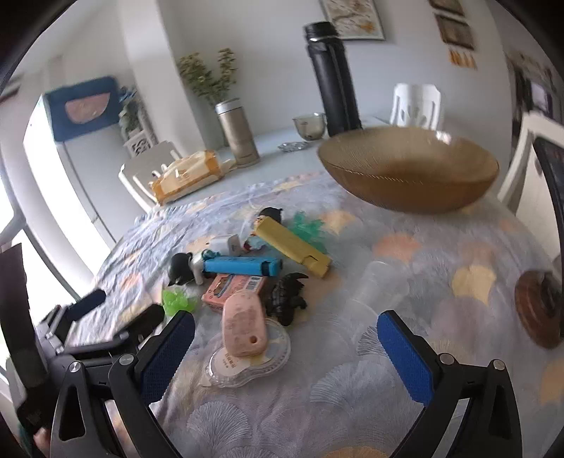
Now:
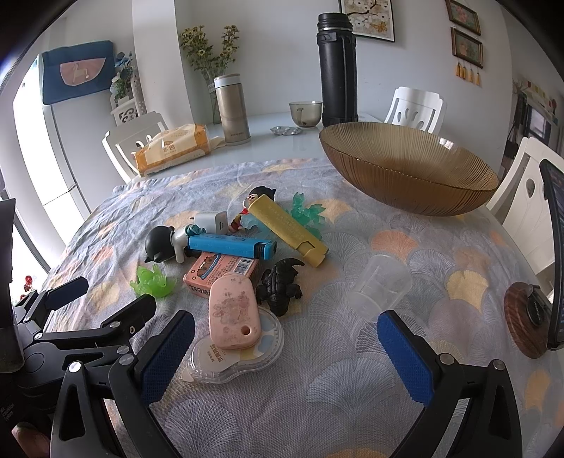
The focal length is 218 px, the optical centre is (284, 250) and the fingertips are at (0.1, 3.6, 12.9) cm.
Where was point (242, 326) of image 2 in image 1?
[250, 336]
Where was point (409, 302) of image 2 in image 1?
[411, 303]
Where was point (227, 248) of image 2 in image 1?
[238, 268]
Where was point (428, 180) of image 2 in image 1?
[422, 182]
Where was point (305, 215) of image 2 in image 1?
[306, 231]
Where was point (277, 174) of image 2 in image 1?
[285, 192]
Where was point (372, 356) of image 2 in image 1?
[373, 358]
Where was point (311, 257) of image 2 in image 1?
[315, 269]
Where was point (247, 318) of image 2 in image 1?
[255, 329]
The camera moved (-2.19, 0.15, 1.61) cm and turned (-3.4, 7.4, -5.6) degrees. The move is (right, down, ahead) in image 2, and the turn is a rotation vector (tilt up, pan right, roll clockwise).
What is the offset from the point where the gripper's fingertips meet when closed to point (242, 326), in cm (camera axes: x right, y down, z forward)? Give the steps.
In image 1: (250, 336)
Lens distortion: small
Without the rotation = (250, 336) rotated by (3.4, -7.4, 5.6) degrees = (214, 319)
Parallax in x = 214 − 242 = -28 px
Pixels from centre = 214 − 284 = -70 px
Depth = (focal length × move right − pixels from centre × move ahead) / parallax = (218 × (-2.19) − (-70) × 1.61) / (-28) = (-477.42 − (-112.7)) / (-28) = -364.72 / (-28) = 13.0 cm
Right of the camera ≈ -2.6 cm
Down from the camera ≈ 4.8 cm
From the fingertips = (right, down, depth) − fingertips = (-2.6, 4.8, 13.0) − (0.1, 3.6, 12.9) = (-2.7, 1.2, 0.1) cm
If I closed now, would that point be between the fingertips? maybe
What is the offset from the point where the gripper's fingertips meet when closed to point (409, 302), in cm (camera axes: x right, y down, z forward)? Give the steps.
In image 1: (411, 303)
Lens distortion: significant, but it mostly cancels in the depth
Without the rotation = (411, 303) rotated by (3.4, -7.4, 5.6) degrees = (370, 297)
Parallax in x = 370 − 409 = -39 px
Pixels from centre = 370 − 284 = 86 px
Depth = (focal length × move right − pixels from centre × move ahead) / parallax = (218 × (-2.19) − 86 × 1.61) / (-39) = (-477.42 − 138.46) / (-39) = -615.88 / (-39) = 15.8 cm
Right of the camera ≈ 10.6 cm
Down from the camera ≈ 4.3 cm
From the fingertips = (right, down, depth) − fingertips = (10.6, 4.3, 15.8) − (0.1, 3.6, 12.9) = (10.5, 0.7, 2.9) cm
If I closed now, would that point be between the fingertips? no
